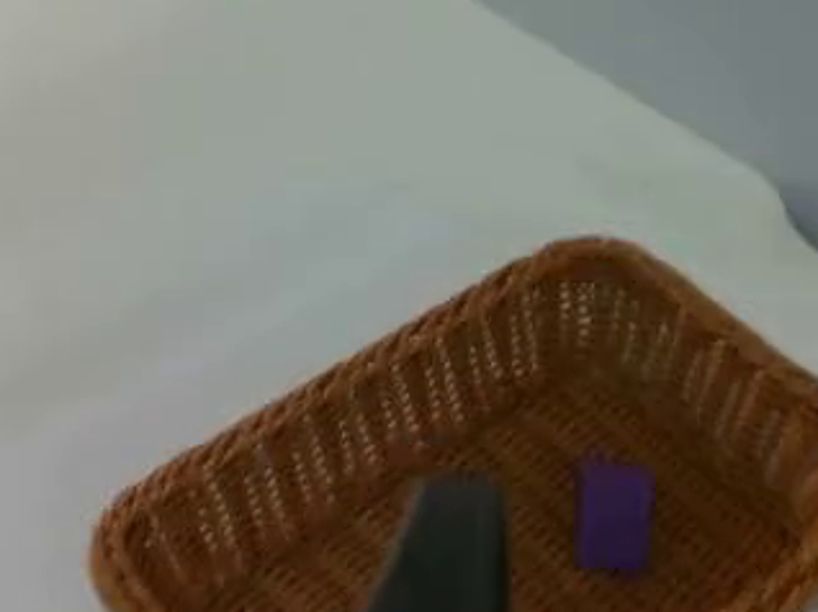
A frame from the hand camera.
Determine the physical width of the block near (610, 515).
To fit around the block near (610, 515), the fingers should spread 31 mm.
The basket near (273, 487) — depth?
The estimated depth of the basket near (273, 487) from the camera is 645 mm.
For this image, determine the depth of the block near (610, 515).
Along the camera's viewing axis, the block near (610, 515) is 656 mm out.
